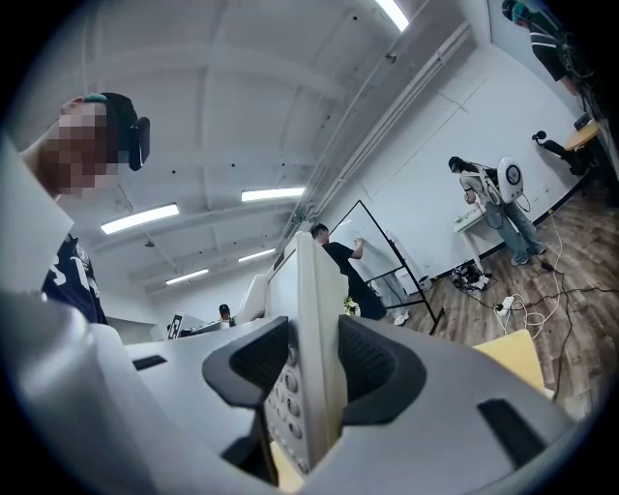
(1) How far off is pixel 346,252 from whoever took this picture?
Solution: 4.9 feet.
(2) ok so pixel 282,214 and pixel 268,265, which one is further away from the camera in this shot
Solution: Pixel 268,265.
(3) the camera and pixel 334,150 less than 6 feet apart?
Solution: No.
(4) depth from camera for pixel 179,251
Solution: 11.2 feet.
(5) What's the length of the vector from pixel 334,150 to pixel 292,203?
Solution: 6.1 feet.
